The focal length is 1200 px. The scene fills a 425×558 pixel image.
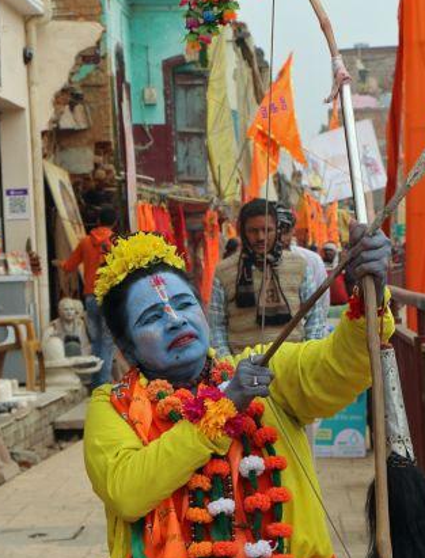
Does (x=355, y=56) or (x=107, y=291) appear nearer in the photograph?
(x=107, y=291)

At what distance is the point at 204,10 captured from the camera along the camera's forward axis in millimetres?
3326

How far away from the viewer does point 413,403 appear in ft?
17.8

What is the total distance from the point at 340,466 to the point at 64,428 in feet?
11.0

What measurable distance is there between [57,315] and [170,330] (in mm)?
12880

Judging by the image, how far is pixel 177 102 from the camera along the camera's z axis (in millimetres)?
27444

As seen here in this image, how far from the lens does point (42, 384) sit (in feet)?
38.1

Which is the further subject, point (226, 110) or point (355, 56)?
point (355, 56)

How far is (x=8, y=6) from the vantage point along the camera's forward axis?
42.4ft

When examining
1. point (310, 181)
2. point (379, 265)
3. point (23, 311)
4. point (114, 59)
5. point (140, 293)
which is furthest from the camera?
point (310, 181)

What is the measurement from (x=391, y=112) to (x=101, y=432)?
4.90 meters

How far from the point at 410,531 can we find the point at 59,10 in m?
14.4

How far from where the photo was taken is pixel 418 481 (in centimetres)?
262

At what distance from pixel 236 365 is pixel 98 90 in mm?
14841

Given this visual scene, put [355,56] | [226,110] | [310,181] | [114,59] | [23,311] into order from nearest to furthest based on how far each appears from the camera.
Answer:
[23,311] < [226,110] < [114,59] < [310,181] < [355,56]

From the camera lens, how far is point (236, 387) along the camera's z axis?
8.07 feet

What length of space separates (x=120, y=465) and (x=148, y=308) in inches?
14.6

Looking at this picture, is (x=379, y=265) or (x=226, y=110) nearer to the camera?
(x=379, y=265)

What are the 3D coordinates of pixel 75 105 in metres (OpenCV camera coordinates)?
(-1.86, -2.36, 16.28)

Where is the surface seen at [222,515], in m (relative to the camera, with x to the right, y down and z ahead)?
(0.02, 0.51, 2.58)

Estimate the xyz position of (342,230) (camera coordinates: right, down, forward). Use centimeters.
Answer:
(464, -174, 4262)

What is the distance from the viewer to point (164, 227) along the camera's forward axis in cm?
2002

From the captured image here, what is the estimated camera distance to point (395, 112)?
718cm
